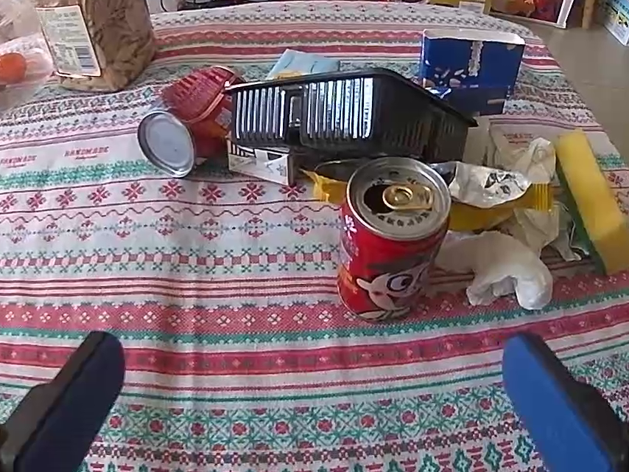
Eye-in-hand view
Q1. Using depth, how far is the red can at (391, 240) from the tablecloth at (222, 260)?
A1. approx 127 mm

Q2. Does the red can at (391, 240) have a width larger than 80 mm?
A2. nope

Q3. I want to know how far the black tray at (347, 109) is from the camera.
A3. I'd say 198 mm.

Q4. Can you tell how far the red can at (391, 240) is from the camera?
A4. 190 mm, roughly.

